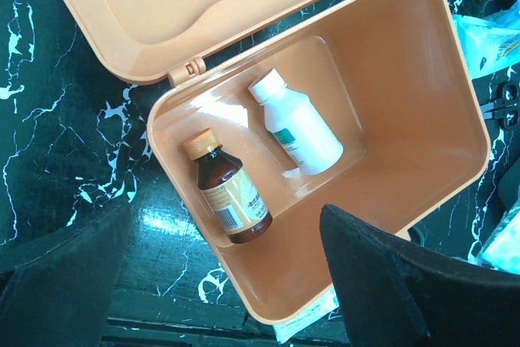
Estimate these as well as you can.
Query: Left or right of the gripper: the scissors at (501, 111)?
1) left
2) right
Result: 2) right
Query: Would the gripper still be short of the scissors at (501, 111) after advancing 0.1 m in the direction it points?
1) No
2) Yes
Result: 2) Yes
